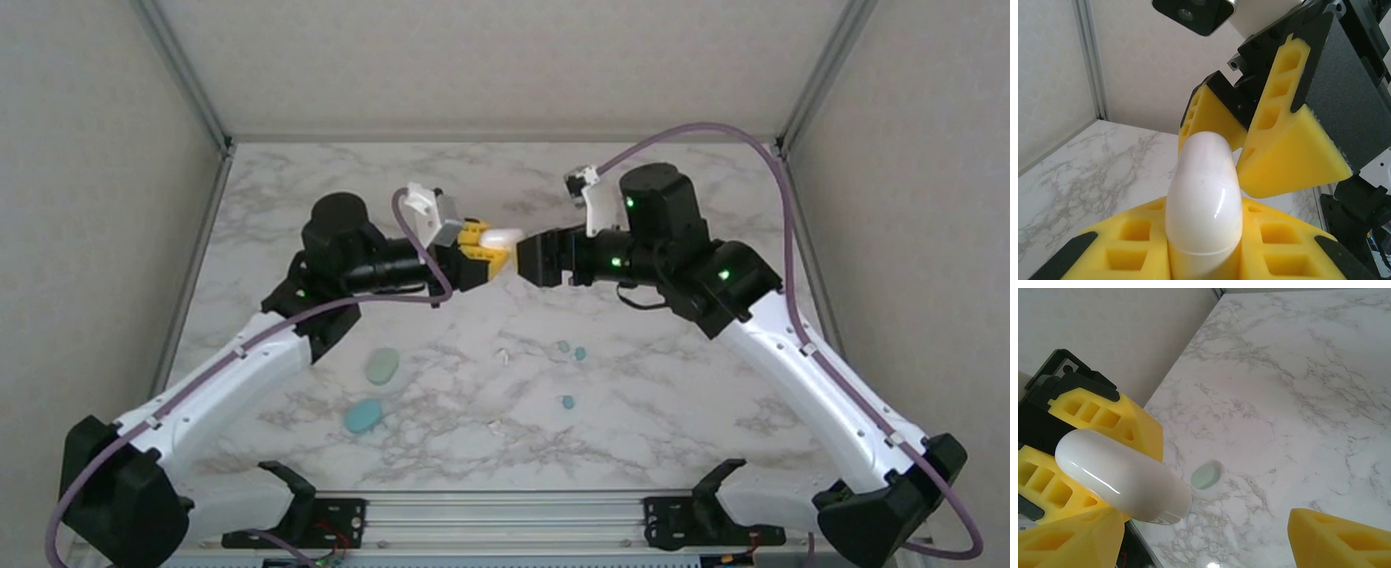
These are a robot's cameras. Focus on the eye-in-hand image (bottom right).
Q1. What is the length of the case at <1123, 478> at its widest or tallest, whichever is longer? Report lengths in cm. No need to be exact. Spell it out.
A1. six centimetres

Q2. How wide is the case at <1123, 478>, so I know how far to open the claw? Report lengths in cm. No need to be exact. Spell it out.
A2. two centimetres

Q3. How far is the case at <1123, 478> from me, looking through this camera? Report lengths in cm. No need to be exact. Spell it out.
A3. eight centimetres

